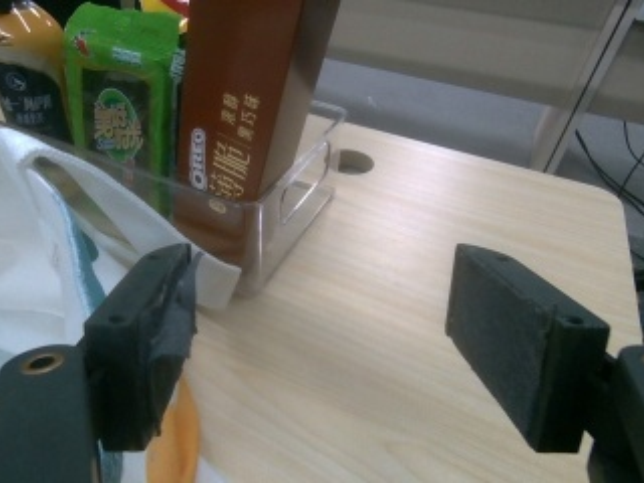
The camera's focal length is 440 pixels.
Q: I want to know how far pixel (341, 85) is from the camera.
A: 2269 mm.
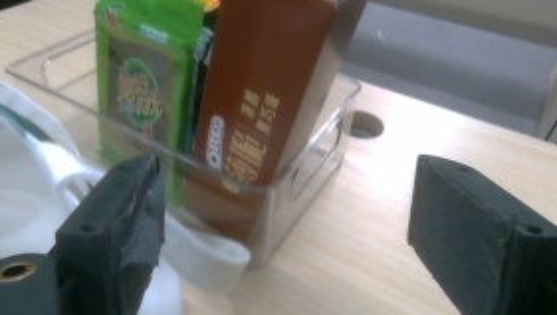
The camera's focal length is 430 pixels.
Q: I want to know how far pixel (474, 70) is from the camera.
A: 1931 mm.
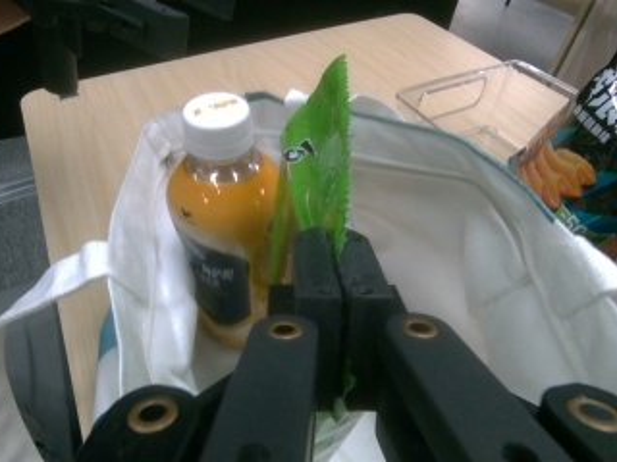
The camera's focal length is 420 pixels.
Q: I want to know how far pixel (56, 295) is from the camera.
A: 188 mm.
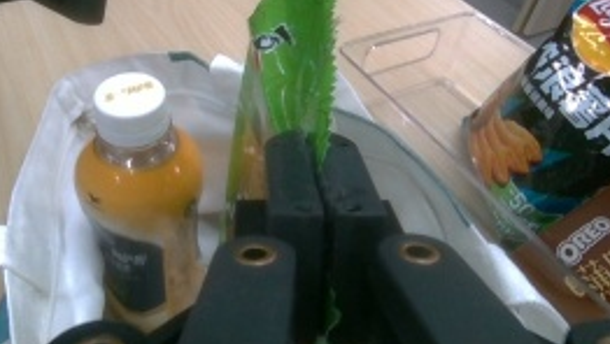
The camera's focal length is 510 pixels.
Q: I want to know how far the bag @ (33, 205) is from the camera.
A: 242 mm.
